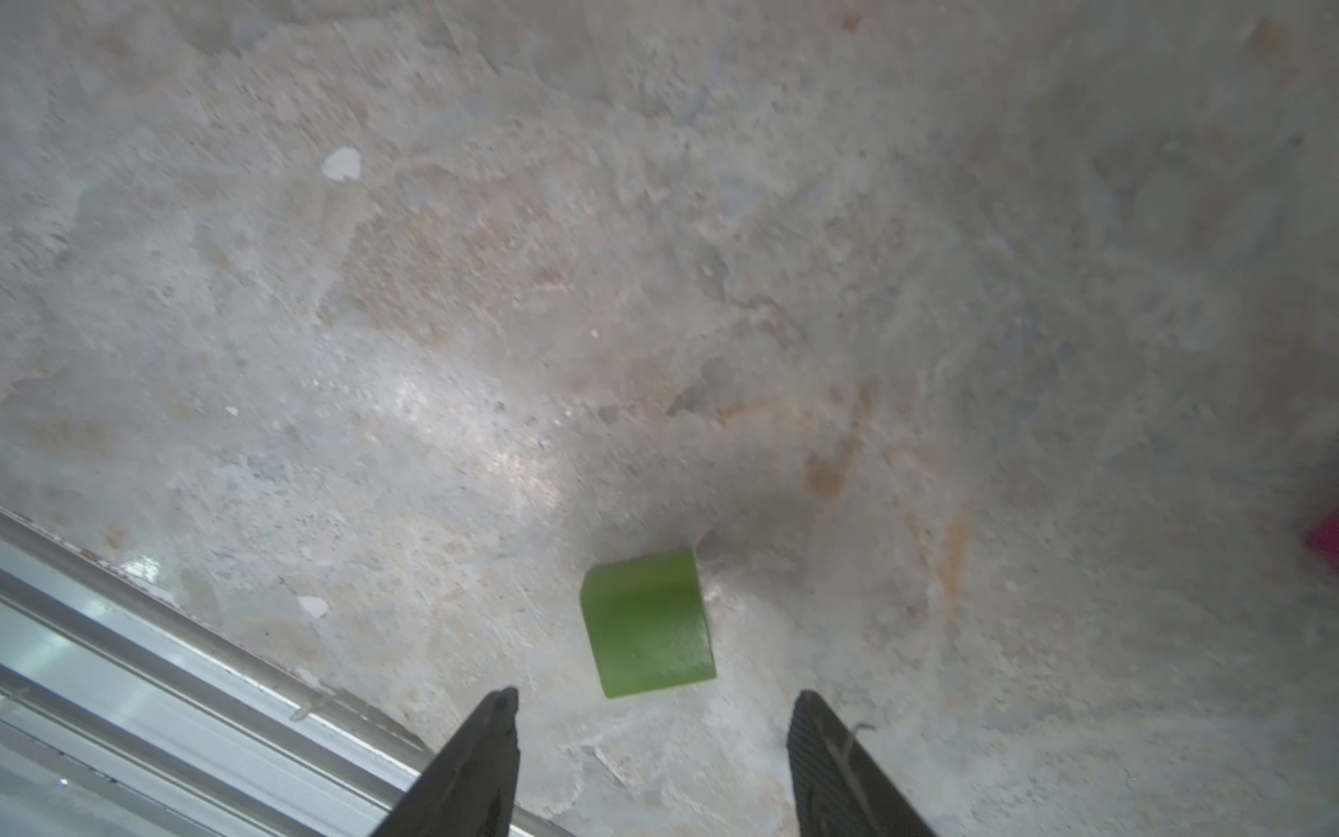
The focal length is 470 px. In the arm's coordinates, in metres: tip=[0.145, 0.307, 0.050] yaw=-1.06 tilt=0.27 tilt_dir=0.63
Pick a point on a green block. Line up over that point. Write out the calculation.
Green block: at (644, 612)
Going straight down, the gripper lands at: (657, 636)
Error right in the image ≈ -0.003 m
Error up in the image ≈ 0.006 m
Image right, in the arm's axes = (cos(yaw), sin(yaw)) = (cos(-1.06), sin(-1.06)) = (0.489, -0.872)
Image up, in the arm's axes = (-sin(yaw), cos(yaw)) = (0.872, 0.489)
Move = error right × image right + error up × image up = -0.003 × (0.489, -0.872) + 0.006 × (0.872, 0.489) = (0.004, 0.006) m
Target = tip + move = (0.145, 0.307) + (0.004, 0.006) = (0.149, 0.313) m
Distance to move = √(0.004² + 0.006²) = 0.007 m
Already lined up (within 0.02 m)? 0.007 < 0.02, so yes
